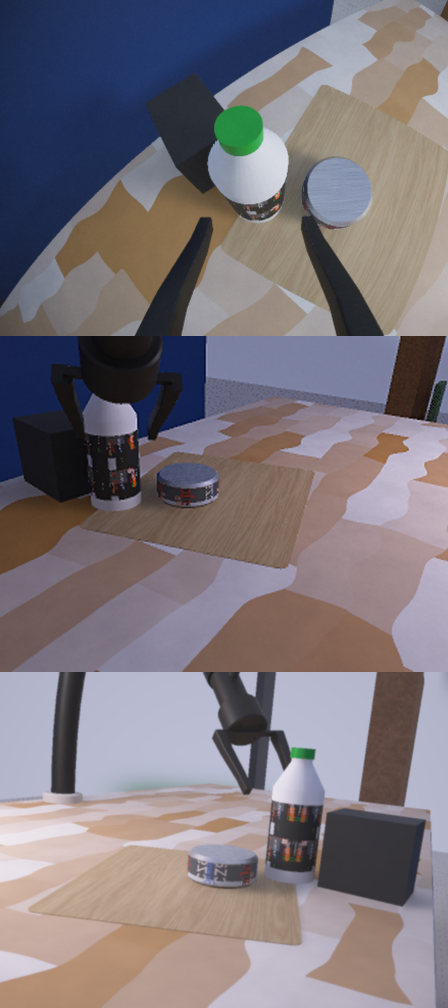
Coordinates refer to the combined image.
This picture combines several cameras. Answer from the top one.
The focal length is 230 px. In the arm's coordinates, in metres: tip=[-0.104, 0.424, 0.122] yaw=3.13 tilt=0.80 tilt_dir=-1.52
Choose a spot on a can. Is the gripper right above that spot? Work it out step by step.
Can: at (337, 192)
Going straight down, the gripper lands at: (263, 237)
Gap right in the picture: about 0.086 m
Gap up in the picture: about 0.042 m
Picture right, in the arm's axes = (cos(yaw), sin(yaw)) = (cos(3.13), sin(3.13)) = (-1.000, 0.012)
Picture up, in the arm's axes = (-sin(yaw), cos(yaw)) = (-0.012, -1.000)
Move = gap right * picture right + gap up * picture up = 0.086 * (-1.000, 0.012) + 0.042 * (-0.012, -1.000) = (-0.087, -0.041) m
Target = tip + move = (-0.104, 0.424) + (-0.087, -0.041) = (-0.191, 0.383) m
Distance to move = sqrt((-0.087)^2 + (-0.041)^2) = 0.096 m
Lined up (within 0.02 m)? 0.096 >= 0.02, so no
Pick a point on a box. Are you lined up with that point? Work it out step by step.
Box: at (188, 127)
Going straight down, the gripper lands at: (263, 237)
Gap right in the picture: about -0.070 m
Gap up in the picture: about 0.101 m
Picture right, in the arm's axes = (cos(yaw), sin(yaw)) = (cos(3.13), sin(3.13)) = (-1.000, 0.012)
Picture up, in the arm's axes = (-sin(yaw), cos(yaw)) = (-0.012, -1.000)
Move = gap right * picture right + gap up * picture up = -0.070 * (-1.000, 0.012) + 0.101 * (-0.012, -1.000) = (0.069, -0.102) m
Target = tip + move = (-0.104, 0.424) + (0.069, -0.102) = (-0.035, 0.322) m
Distance to move = sqrt(0.069^2 + (-0.102)^2) = 0.123 m
Lined up (within 0.02 m)? 0.123 >= 0.02, so no
